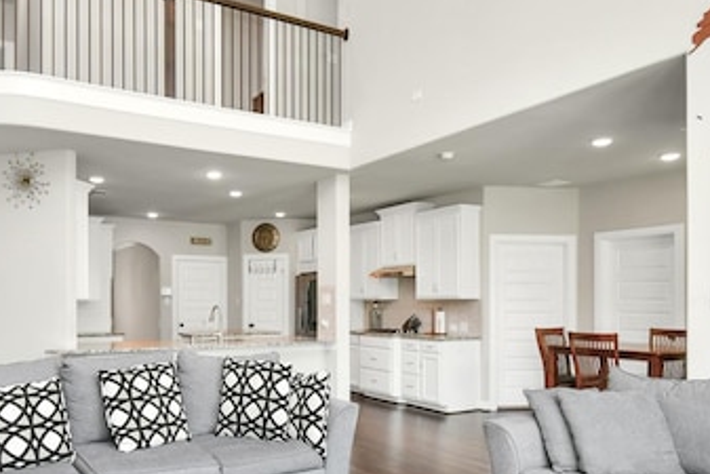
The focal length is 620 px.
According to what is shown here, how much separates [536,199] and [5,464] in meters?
6.13

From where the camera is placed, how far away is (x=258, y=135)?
558 cm

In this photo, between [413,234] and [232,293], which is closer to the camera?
[413,234]

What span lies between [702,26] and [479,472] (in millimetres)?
3087

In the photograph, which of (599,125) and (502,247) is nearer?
(599,125)

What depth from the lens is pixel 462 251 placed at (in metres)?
7.14

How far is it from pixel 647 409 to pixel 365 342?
5209 millimetres

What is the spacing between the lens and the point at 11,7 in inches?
348

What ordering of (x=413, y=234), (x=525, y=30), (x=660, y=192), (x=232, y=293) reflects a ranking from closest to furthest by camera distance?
(x=525, y=30) < (x=660, y=192) < (x=413, y=234) < (x=232, y=293)

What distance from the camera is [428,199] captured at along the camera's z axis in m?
7.98

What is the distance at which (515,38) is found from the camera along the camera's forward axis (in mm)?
4497

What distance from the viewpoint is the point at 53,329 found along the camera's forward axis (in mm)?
4983

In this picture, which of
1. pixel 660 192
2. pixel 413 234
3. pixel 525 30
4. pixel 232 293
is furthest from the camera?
pixel 232 293

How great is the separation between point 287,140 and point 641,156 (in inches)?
126

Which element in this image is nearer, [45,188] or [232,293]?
[45,188]

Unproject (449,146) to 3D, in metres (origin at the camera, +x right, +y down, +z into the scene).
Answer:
(0.77, -0.73, 5.31)

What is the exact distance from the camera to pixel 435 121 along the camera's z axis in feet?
16.8

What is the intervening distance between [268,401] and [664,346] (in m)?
3.97

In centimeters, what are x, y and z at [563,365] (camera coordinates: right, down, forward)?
(220, 139, 663)

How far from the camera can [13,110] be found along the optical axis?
175 inches

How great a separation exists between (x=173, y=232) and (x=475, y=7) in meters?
6.06

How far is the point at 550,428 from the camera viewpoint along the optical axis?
2975 mm

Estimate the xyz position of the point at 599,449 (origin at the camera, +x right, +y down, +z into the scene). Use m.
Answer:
(1.11, 0.98, 2.82)
